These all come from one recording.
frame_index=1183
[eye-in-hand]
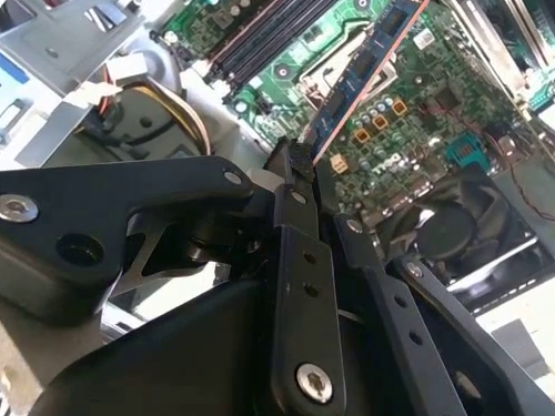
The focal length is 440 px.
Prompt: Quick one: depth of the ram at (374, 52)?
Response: approx. 0.160 m

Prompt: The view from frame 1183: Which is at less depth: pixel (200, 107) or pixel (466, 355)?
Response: pixel (466, 355)

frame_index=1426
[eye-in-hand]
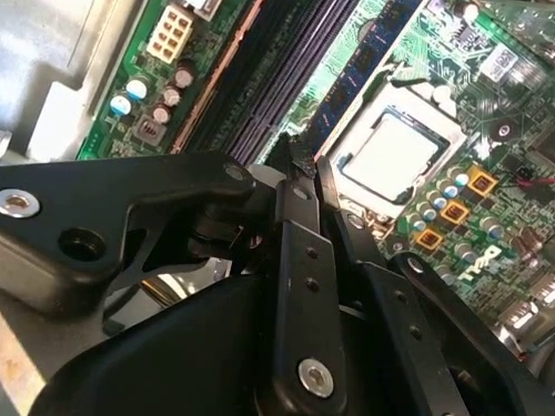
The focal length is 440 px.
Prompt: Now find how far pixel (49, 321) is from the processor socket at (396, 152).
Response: approx. 0.158 m

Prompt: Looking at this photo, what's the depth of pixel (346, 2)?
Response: approx. 0.161 m

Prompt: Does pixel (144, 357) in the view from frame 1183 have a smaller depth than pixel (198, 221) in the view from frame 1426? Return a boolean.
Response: true

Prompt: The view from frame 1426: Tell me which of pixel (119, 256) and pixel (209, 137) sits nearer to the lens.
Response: pixel (119, 256)

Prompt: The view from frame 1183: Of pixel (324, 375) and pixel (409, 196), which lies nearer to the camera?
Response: pixel (324, 375)

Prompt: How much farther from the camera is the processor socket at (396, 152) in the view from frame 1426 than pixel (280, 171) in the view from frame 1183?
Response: 0.051 m

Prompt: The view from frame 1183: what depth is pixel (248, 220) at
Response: approx. 0.111 m

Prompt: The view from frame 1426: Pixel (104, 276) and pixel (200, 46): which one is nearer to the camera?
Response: pixel (104, 276)

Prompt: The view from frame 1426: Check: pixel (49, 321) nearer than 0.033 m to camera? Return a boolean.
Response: false

